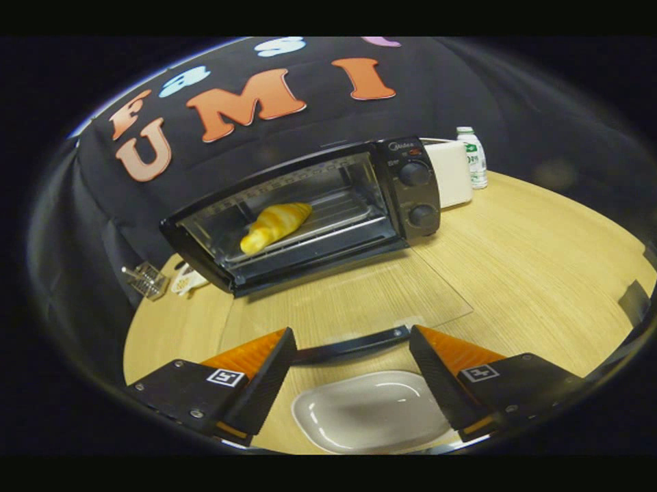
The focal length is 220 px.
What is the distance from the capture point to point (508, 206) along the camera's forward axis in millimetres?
355

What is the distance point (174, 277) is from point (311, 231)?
54.4 cm

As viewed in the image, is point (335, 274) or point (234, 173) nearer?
point (335, 274)

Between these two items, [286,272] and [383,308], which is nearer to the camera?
[383,308]

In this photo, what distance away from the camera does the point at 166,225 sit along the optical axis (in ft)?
0.80

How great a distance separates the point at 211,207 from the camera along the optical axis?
256 millimetres

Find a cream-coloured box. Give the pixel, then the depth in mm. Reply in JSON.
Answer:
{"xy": [455, 174], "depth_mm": 353}

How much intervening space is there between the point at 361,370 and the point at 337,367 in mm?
26

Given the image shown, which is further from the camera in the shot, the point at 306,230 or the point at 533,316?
the point at 306,230

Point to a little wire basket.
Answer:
(146, 280)

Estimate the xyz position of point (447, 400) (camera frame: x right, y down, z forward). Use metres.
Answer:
(0.050, 0.078, 0.064)

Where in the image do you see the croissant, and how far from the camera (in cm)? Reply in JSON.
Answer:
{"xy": [275, 226], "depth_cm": 33.2}

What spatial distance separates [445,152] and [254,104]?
1.984 ft

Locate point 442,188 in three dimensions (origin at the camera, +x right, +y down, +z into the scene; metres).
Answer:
(0.211, -0.128, 0.370)

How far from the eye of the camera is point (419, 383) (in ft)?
0.49

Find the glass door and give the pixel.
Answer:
(345,301)

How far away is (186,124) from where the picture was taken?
546mm

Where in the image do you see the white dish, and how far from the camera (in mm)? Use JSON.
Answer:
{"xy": [373, 410], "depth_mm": 139}

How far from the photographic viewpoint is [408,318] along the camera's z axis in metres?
0.22

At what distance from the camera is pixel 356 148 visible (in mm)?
241

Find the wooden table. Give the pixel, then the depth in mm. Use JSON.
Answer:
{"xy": [537, 253], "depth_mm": 223}

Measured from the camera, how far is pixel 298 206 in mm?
374

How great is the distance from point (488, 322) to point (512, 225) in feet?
0.79
